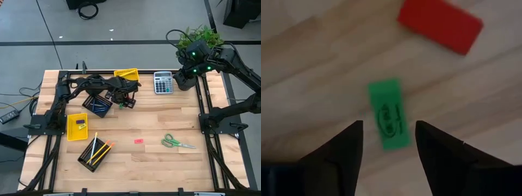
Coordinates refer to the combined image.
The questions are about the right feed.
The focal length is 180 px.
How far laterally do the gripper fingers have to travel to be aligned with the red eraser at 440,24? Reply in plain English.
Close to 2.7 cm to the right.
Tell me the horizontal and vertical moves to align the end effector with the green eraser at 389,114. Reply in plain English.
Just 0.1 cm to the left and 0.5 cm up.
What is the vertical displacement of the red eraser at 440,24 from the gripper axis in the end effector's frame? Reply in plain English.
That's 6.1 cm up, gripper frame.
